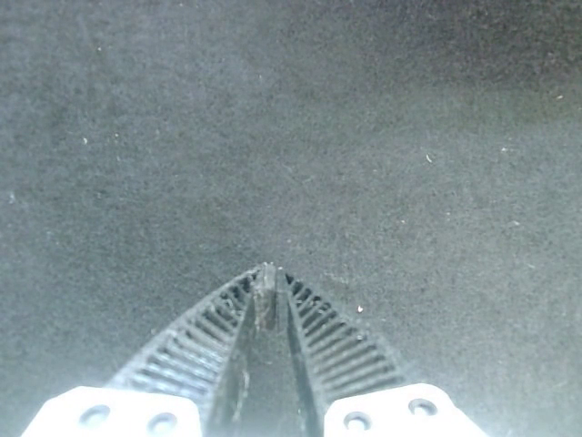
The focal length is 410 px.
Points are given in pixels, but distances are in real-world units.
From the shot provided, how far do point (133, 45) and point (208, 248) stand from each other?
0.09 m

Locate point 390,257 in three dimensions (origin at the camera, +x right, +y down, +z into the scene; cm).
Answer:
(3.8, 1.7, 15.0)

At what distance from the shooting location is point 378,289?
5.86 inches

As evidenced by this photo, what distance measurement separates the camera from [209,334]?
0.322 ft

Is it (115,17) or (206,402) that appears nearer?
(206,402)

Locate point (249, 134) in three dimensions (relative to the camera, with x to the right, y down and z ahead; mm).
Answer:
(-14, -30, 159)

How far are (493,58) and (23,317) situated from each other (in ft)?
0.66

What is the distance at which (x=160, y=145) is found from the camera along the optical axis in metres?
0.16

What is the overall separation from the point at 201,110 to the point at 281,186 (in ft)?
0.14

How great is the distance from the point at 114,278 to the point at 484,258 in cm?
13.5

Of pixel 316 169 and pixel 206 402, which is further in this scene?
pixel 316 169

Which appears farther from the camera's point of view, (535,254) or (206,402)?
(535,254)

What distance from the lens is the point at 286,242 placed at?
0.15 m

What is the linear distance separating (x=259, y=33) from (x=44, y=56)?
0.283 ft

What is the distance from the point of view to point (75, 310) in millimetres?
152

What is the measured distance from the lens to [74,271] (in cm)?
15.4

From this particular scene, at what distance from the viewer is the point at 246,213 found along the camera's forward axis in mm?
155

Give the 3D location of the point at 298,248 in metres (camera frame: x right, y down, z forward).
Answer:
(0.004, 0.014, 0.153)

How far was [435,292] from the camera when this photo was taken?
148 mm

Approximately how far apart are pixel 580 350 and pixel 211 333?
0.13 metres

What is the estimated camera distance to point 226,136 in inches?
6.30
